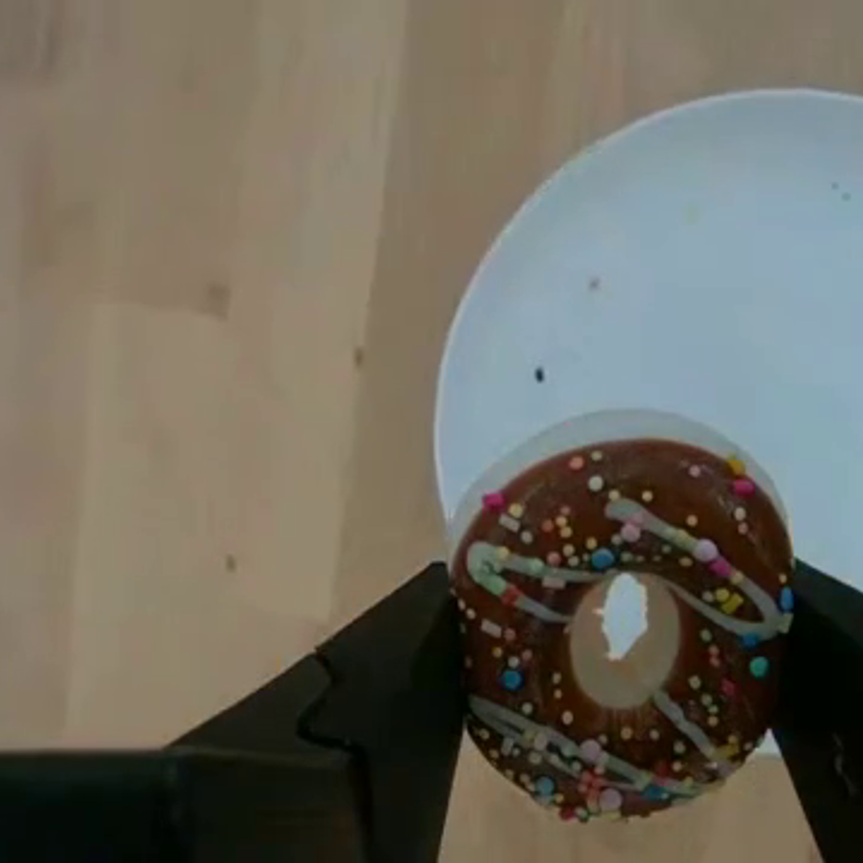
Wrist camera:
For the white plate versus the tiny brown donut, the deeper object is the white plate.
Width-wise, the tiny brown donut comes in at 4 centimetres.
